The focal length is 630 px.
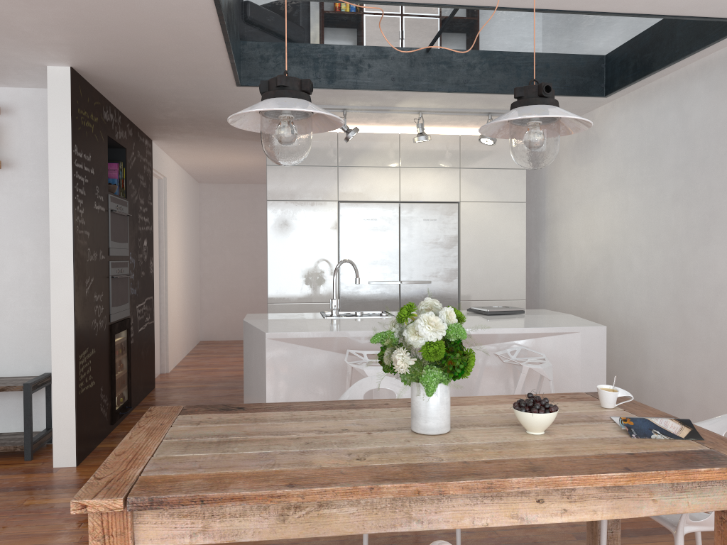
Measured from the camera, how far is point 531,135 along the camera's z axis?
2054 mm

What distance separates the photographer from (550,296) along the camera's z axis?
597cm

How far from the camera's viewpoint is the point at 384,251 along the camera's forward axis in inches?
226

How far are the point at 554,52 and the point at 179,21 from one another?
2.74 meters

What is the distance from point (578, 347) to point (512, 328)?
447mm

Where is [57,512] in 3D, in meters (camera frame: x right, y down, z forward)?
(-1.58, 1.24, 3.25)

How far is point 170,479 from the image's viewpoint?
1.64 m

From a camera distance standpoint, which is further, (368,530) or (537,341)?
(537,341)

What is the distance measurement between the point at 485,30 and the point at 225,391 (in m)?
4.07

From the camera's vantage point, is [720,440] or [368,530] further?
[720,440]

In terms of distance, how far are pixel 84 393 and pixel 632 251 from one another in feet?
12.9

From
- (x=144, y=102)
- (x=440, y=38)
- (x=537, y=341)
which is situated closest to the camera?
(x=537, y=341)

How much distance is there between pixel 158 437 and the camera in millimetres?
2025

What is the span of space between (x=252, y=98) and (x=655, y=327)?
130 inches

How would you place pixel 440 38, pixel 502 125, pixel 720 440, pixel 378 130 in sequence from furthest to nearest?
pixel 378 130 > pixel 440 38 > pixel 502 125 > pixel 720 440

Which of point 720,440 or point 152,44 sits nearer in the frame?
point 720,440

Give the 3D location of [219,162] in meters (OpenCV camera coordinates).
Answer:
(-1.79, -1.37, 7.80)

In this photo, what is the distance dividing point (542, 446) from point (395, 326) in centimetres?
58

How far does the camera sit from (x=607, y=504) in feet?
5.66

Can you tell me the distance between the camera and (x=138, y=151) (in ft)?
18.8

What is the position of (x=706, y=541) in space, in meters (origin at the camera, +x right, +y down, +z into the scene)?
(1.58, 1.24, 2.89)

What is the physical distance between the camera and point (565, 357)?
156 inches

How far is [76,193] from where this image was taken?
399 cm
